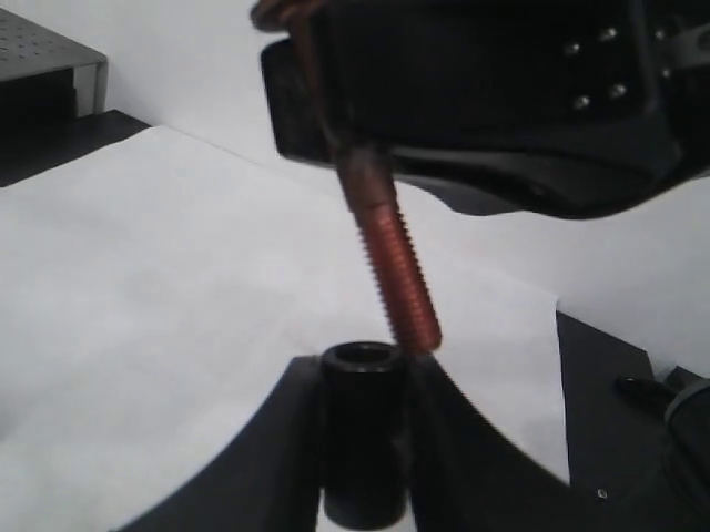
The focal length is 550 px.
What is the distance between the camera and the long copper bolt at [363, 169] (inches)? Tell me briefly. 4.4 in or so.
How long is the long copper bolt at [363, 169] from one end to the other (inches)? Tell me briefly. About 1.8 in, I think.
